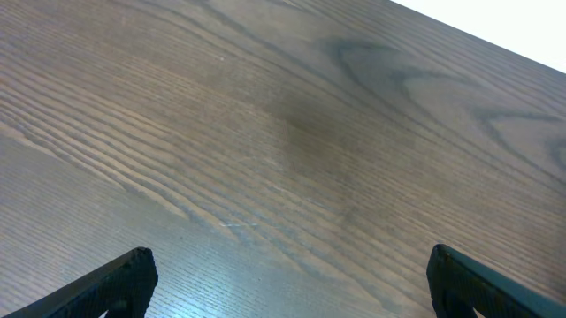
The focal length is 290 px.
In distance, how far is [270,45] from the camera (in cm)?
35.3

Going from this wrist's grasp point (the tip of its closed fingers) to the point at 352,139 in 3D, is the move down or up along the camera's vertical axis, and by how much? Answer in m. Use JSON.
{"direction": "up", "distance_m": 0.057}

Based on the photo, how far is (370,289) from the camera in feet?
0.98

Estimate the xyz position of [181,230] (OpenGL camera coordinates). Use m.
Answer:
(-0.109, -0.076, -0.303)

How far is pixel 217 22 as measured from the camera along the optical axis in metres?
0.35

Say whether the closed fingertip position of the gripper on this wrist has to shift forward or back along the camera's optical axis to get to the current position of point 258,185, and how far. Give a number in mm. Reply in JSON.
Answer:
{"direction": "forward", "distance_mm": 222}

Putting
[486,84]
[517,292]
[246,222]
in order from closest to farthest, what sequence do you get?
[517,292]
[246,222]
[486,84]

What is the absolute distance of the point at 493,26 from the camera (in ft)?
1.16

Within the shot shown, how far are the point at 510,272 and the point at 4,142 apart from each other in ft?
1.88

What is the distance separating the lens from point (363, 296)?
0.978 ft

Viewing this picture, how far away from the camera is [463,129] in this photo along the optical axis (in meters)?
0.34

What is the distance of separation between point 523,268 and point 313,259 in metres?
0.23

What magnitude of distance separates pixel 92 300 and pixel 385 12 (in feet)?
1.37

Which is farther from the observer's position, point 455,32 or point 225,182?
point 455,32

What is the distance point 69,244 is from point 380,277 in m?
0.33

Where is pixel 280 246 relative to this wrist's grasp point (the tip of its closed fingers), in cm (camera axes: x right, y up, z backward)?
(-0.3, -5.8, -20.9)

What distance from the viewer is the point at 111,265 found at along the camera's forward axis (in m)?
0.08

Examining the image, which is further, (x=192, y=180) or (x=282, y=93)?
(x=282, y=93)

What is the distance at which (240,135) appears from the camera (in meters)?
0.33

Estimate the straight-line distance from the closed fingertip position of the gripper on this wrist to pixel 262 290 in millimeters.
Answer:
225

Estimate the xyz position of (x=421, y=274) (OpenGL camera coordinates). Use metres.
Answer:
(0.147, -0.123, -0.306)

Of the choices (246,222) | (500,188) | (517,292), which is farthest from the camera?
(500,188)

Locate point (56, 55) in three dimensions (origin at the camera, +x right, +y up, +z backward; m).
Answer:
(-0.271, 0.124, -0.336)

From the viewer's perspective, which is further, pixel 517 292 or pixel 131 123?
pixel 131 123

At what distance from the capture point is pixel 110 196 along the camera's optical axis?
306mm

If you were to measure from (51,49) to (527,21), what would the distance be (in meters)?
0.56

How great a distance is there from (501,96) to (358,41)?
191mm
